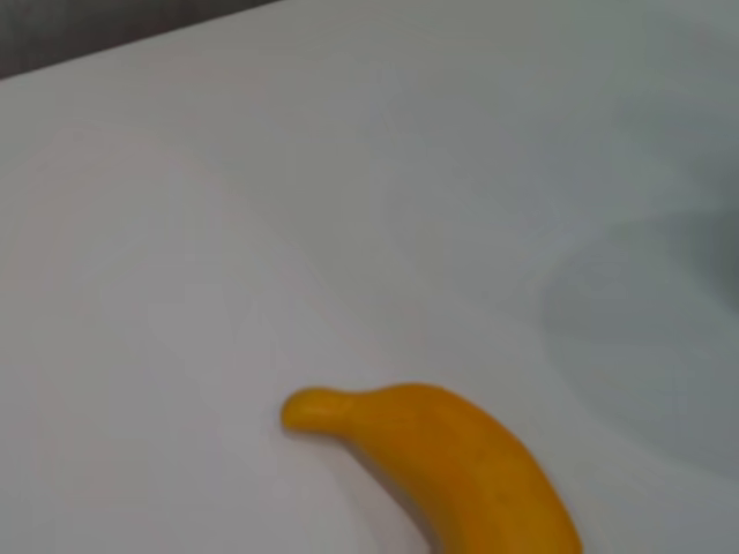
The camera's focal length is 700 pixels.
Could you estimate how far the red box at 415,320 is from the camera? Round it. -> I can't see the red box here.
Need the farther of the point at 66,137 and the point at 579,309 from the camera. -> The point at 66,137 is deeper.
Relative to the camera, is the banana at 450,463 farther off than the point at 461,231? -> no
